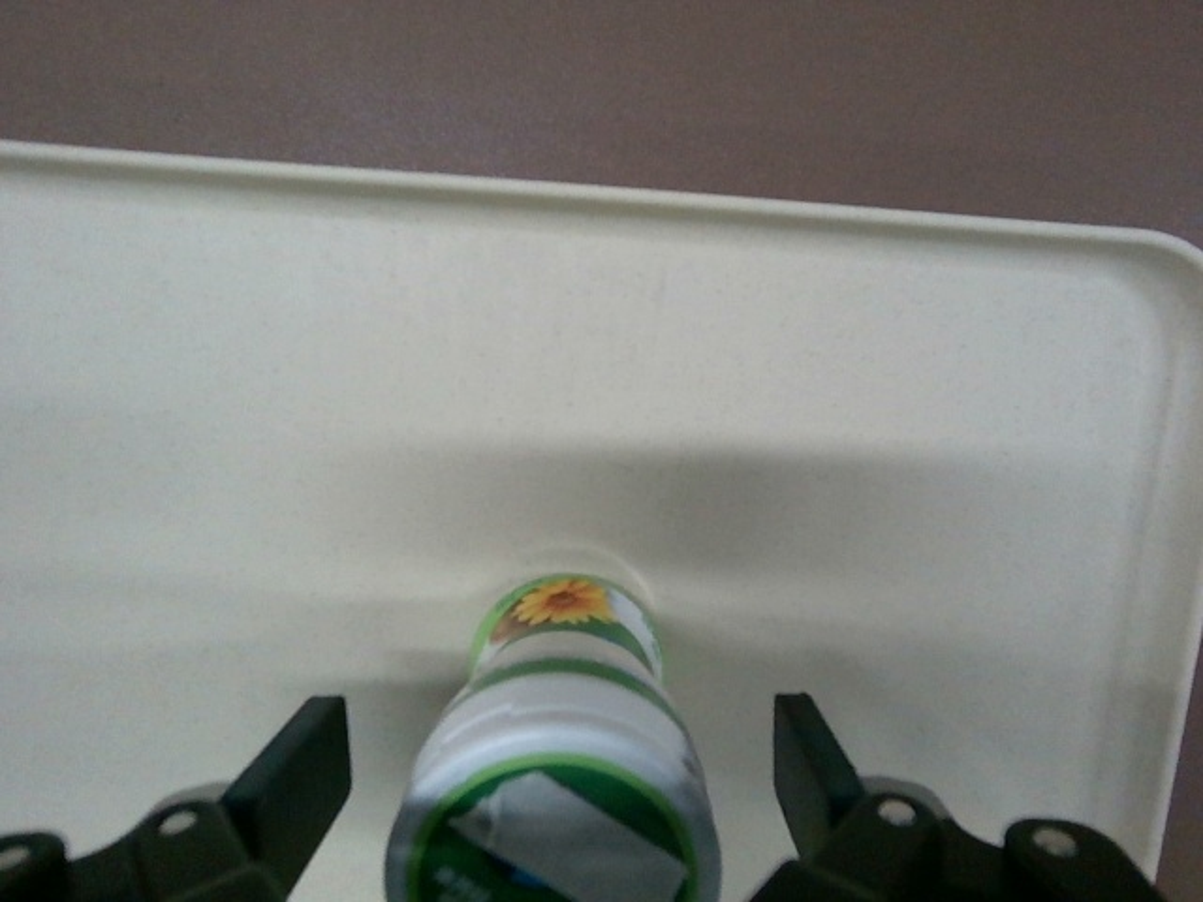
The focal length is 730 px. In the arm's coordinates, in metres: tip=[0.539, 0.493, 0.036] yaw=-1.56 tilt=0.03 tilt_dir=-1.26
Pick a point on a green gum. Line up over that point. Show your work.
Green gum: at (561, 752)
Going straight down, the gripper lands at: (564, 700)
Error right in the image ≈ 0.002 m
Error up in the image ≈ 0.012 m (measured in the arm's xy plane; from this camera angle, the point appears below the landing spot)
Image right, in the arm's axes = (cos(yaw), sin(yaw)) = (cos(-1.56), sin(-1.56)) = (0.011, -1.000)
Image up, in the arm's axes = (-sin(yaw), cos(yaw)) = (1.000, 0.011)
Move = error right × image right + error up × image up = 0.002 × (0.011, -1.000) + 0.012 × (1.000, 0.011) = (0.012, -0.002) m
New position = tip + move = (0.539, 0.493) + (0.012, -0.002) = (0.551, 0.491) m
Distance to move = √(0.012² + (-0.002)²) = 0.012 m
Already lined up (within 0.02 m)? 0.012 < 0.02, so yes
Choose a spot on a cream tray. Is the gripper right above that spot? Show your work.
Cream tray: at (284, 376)
Going straight down, the gripper lands at: (564, 700)
Error right in the image ≈ -0.070 m
Error up in the image ≈ 0.070 m
Image right, in the arm's axes = (cos(yaw), sin(yaw)) = (cos(-1.56), sin(-1.56)) = (0.011, -1.000)
Image up, in the arm's axes = (-sin(yaw), cos(yaw)) = (1.000, 0.011)
Move = error right × image right + error up × image up = -0.070 × (0.011, -1.000) + 0.070 × (1.000, 0.011) = (0.069, 0.071) m
New position = tip + move = (0.539, 0.493) + (0.069, 0.071) = (0.608, 0.564) m
Distance to move = √(0.069² + 0.071²) = 0.099 m
Lined up (within 0.02 m)? 0.099 ≥ 0.02, so no
